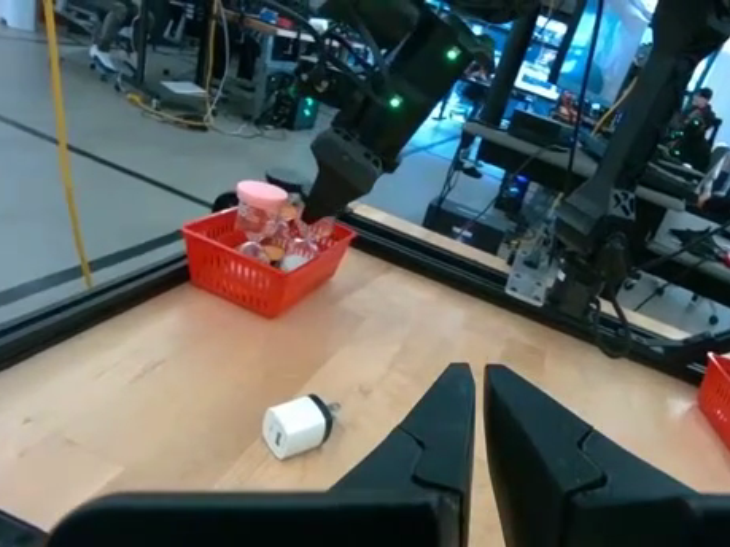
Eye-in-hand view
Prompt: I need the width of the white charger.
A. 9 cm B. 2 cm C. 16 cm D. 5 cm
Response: D.

